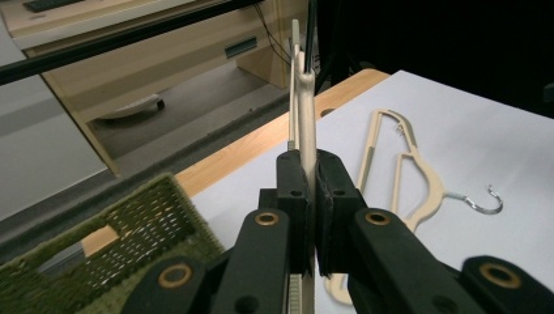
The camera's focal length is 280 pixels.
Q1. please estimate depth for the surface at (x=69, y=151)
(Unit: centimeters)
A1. That's 126.7 centimeters.

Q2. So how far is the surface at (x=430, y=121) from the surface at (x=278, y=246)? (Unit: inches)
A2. Around 24.0 inches, point to point.

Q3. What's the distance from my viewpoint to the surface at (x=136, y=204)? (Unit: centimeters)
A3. 35.3 centimeters from the camera.

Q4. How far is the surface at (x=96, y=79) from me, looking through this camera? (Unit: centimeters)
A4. Looks like 124.0 centimeters.

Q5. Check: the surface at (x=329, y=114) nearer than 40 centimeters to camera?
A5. no

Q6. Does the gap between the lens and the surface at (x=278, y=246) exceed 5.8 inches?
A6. no

